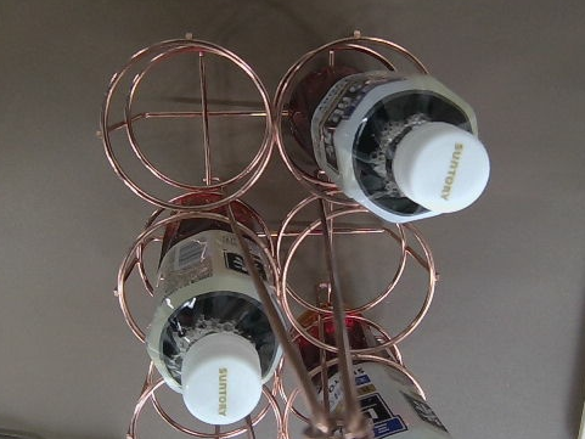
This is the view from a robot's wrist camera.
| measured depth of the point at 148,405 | 47cm |
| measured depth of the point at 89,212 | 43cm |
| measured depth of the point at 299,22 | 39cm |
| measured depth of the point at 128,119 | 39cm |
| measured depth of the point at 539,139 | 40cm |
